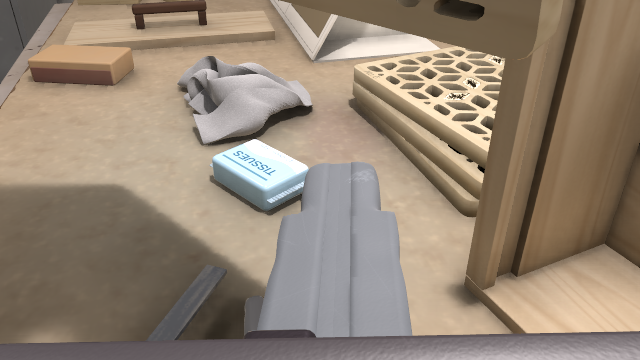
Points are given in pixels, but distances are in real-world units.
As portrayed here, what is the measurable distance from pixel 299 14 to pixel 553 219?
0.601 m

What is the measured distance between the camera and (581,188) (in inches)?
13.96

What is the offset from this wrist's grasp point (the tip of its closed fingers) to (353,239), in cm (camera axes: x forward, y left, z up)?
(-4.3, -0.1, -0.9)

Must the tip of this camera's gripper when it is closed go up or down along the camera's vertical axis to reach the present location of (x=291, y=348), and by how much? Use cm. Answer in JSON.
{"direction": "down", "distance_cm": 1.9}

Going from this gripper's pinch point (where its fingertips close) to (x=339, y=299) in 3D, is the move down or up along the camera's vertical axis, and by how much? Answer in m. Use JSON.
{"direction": "down", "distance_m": 0.019}

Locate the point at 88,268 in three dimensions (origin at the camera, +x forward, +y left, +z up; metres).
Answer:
(0.395, 0.166, -0.064)

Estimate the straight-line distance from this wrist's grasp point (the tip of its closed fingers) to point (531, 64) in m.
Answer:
0.166

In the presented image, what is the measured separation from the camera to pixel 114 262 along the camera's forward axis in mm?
401

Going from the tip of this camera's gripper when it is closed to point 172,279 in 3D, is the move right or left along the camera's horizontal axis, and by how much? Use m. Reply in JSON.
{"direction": "left", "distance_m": 0.110}

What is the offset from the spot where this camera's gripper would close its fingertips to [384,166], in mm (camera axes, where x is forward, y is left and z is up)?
(354, -54, 16)

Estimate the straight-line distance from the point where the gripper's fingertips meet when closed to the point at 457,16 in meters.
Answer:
0.092

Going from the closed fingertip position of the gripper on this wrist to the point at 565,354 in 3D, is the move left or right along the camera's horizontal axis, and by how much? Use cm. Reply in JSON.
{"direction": "right", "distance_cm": 2.5}

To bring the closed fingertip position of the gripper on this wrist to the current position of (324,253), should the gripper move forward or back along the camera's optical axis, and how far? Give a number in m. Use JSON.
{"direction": "back", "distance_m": 0.045}

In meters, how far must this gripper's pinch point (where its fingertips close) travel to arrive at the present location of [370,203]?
0.028

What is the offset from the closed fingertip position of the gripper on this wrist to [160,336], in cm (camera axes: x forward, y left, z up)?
(15.1, 9.8, -8.6)

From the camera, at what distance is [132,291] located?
37.5 centimetres

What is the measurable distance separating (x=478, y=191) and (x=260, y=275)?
0.185 m

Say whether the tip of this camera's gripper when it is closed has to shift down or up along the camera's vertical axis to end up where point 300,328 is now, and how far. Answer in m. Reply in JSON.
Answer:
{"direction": "down", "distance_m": 0.022}

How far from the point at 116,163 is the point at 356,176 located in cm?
42.6

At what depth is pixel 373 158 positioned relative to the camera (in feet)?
1.740
